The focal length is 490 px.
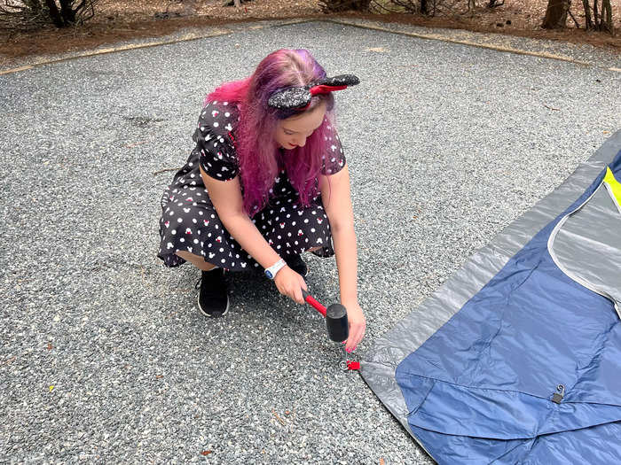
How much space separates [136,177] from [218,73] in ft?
5.37

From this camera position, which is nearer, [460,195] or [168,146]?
[460,195]

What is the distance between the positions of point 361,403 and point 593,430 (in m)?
0.56

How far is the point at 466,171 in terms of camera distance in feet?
7.71

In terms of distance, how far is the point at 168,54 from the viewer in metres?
4.20

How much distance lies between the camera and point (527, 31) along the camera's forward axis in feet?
14.4

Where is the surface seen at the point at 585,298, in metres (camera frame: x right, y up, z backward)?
(0.86, -0.21, -1.54)

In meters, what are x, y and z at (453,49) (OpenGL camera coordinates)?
(1.18, 1.51, -4.05)

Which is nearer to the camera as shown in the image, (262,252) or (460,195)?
(262,252)

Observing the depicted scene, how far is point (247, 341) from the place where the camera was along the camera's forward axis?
4.83 feet

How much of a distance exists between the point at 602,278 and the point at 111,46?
4.25 m

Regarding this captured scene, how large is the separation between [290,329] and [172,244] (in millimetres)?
444

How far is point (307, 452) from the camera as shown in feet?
3.88

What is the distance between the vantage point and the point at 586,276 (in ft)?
5.32

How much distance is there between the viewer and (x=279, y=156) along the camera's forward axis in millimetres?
1302

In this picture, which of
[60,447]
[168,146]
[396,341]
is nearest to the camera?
[60,447]

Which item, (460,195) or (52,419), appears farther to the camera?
(460,195)

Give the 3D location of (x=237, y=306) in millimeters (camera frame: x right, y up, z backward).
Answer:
(-237, -239, -1596)

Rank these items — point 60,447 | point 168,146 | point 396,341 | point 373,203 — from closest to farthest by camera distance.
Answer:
point 60,447 < point 396,341 < point 373,203 < point 168,146

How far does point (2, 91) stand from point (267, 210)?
9.57 ft

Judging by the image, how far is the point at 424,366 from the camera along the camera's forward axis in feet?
4.46

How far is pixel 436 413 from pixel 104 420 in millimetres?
842

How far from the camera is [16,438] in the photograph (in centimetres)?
121
